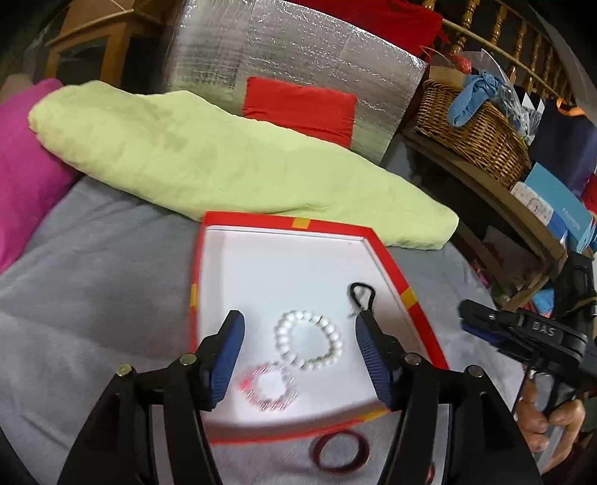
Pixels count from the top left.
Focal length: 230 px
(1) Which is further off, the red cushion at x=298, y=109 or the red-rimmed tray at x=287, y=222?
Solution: The red cushion.
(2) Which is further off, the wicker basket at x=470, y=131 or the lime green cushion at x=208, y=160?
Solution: The wicker basket.
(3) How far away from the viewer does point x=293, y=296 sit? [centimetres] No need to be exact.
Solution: 26 cm.
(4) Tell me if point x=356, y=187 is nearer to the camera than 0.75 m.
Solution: Yes.
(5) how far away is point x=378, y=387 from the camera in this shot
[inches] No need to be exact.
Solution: 3 in.
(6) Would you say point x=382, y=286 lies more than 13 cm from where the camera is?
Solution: Yes.
